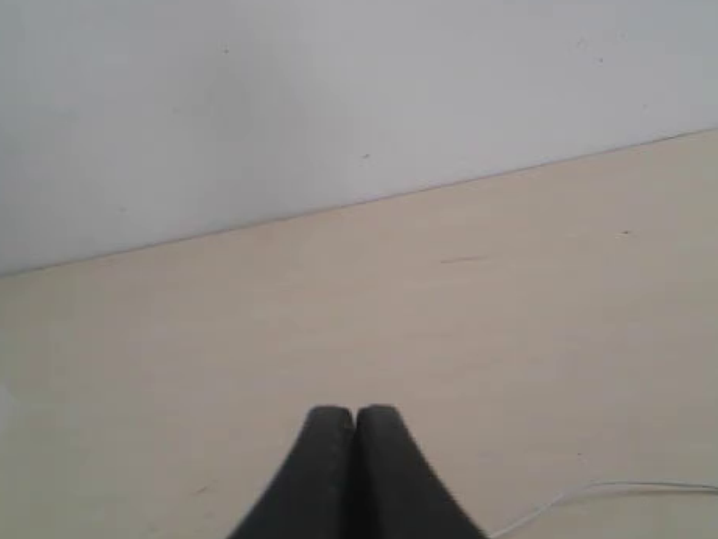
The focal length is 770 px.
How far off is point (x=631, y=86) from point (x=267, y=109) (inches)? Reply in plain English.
12.0 inches or so.
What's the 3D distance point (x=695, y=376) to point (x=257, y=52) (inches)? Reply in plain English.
Best guess: 16.7 inches.
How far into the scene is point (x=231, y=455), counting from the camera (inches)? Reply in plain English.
17.6 inches from the camera.
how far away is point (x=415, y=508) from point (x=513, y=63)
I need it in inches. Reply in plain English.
Straight line: 23.1 inches.
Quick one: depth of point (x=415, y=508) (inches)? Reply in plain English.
That's 3.4 inches.
